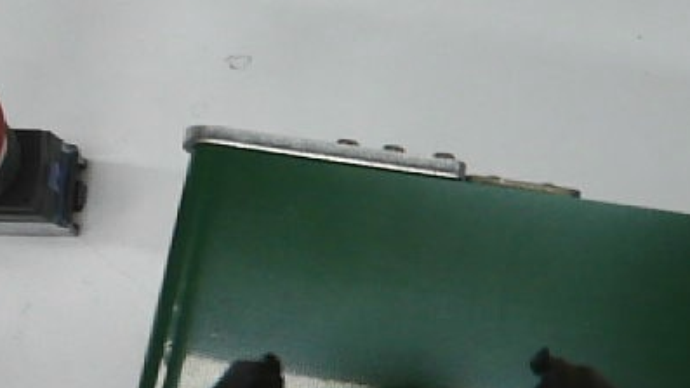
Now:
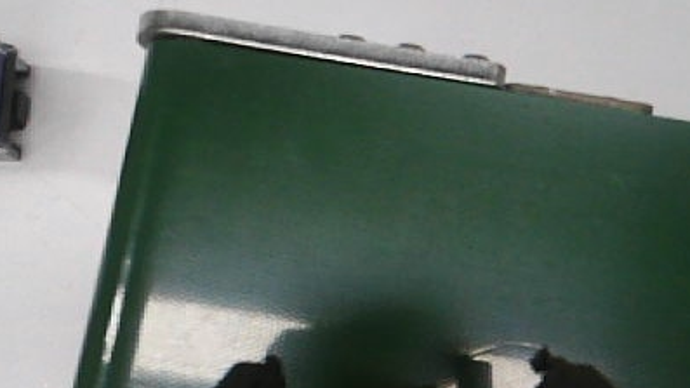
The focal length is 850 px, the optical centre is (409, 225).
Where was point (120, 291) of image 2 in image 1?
[168, 345]
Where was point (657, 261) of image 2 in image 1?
[586, 314]
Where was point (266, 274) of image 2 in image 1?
[284, 327]
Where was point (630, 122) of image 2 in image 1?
[565, 204]
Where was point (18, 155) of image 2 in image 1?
[76, 232]
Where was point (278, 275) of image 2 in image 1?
[293, 328]
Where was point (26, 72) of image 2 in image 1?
[84, 165]
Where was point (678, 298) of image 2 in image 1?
[602, 342]
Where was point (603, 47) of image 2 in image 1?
[556, 138]
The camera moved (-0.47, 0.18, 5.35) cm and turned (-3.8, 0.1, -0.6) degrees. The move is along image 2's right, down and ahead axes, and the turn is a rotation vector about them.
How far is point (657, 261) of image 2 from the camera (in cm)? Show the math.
Match in image 1: (586, 314)
Lens distortion: small
Corrected for the turn = (586, 314) rotated by (3.8, -0.1, 0.6) degrees = (583, 259)
Shift in x = 583 - 657 = -74 px
Pixels from centre = 583 - 409 = 174 px
Depth = (focal length * move right - pixels from centre * move ahead) / shift = (850 * (-0.47) - 174 * 5.35) / (-74) = (-399.5 - 930.9) / (-74) = -1330.4 / (-74) = 18.0 cm
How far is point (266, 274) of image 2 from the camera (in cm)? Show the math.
Match in image 1: (284, 327)
Lens distortion: small
Corrected for the turn = (284, 327) rotated by (3.8, -0.1, 0.6) degrees = (282, 269)
Shift in x = 282 - 266 = 16 px
Pixels from centre = 282 - 409 = -127 px
Depth = (focal length * move right - pixels from centre * move ahead) / shift = (850 * (-0.47) - (-127) * 5.35) / 16 = (-399.5 - (-679.45)) / 16 = 279.95 / 16 = 17.5 cm
